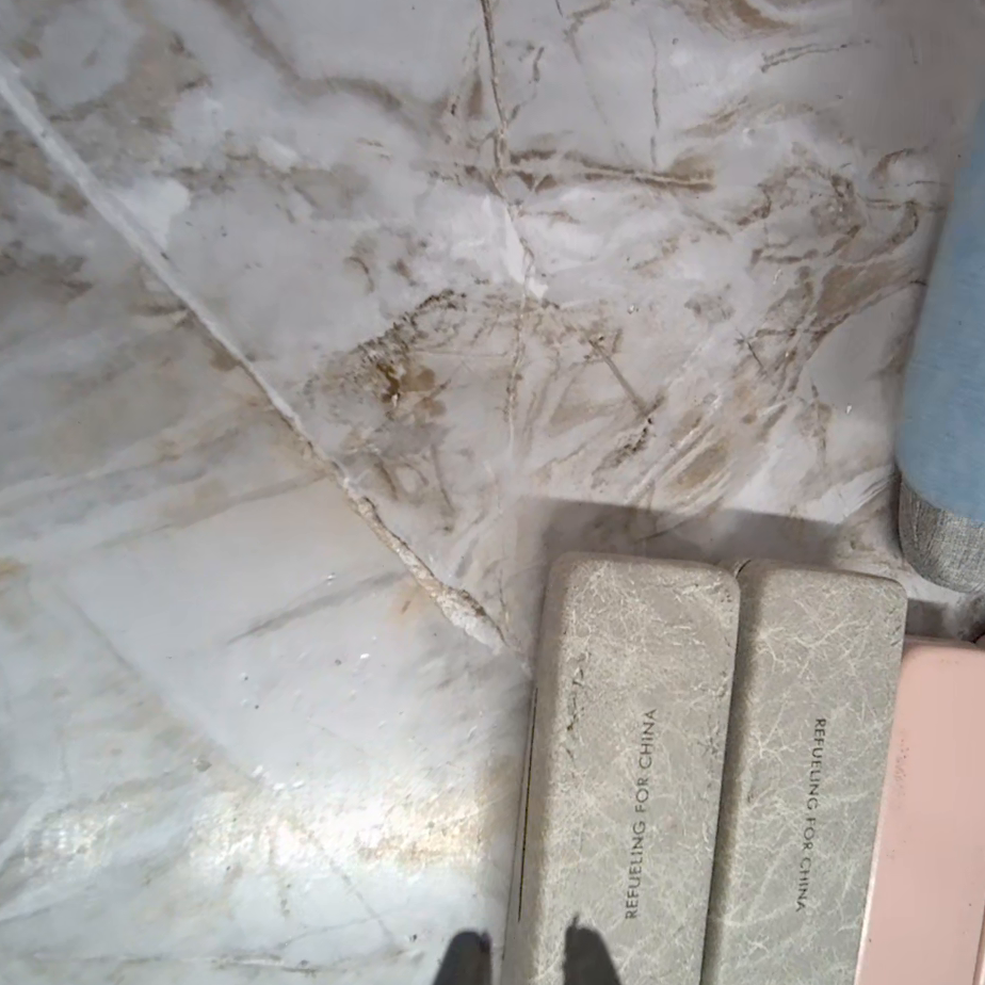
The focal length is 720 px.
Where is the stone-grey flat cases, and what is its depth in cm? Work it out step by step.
Pixel: (630, 802)
Edge pixels: (525, 809), (716, 830)
Size in the image = √((716 - 525)² + (830 - 809)²) = 192 px
Physical size ≈ 6.7 cm
Depth = focal length × physical size / size in the image = 720 × 6.7 / 192 = 25.1 cm
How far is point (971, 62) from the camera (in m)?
0.30
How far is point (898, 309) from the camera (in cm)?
29.6
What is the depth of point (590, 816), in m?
0.23
